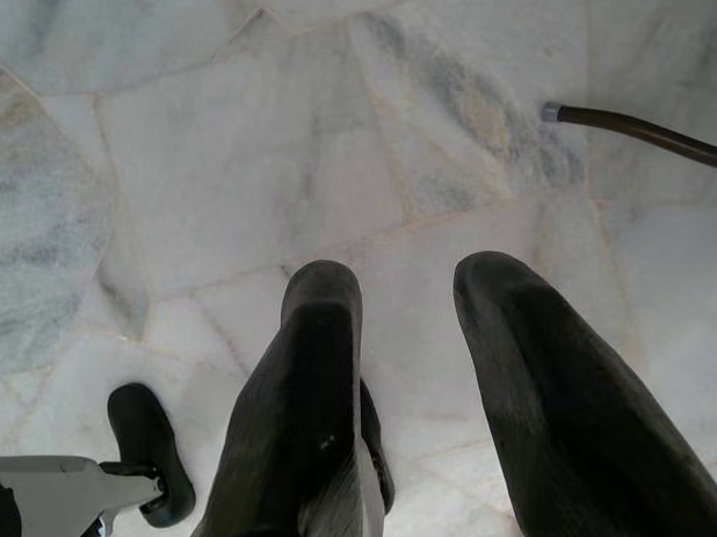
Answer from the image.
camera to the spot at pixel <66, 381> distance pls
25.3 inches
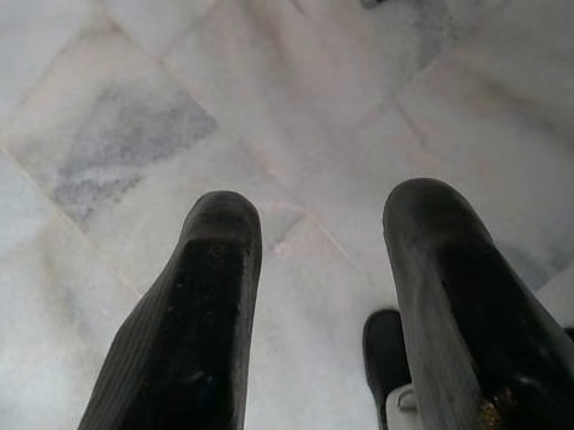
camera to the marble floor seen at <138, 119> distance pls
28.2 inches
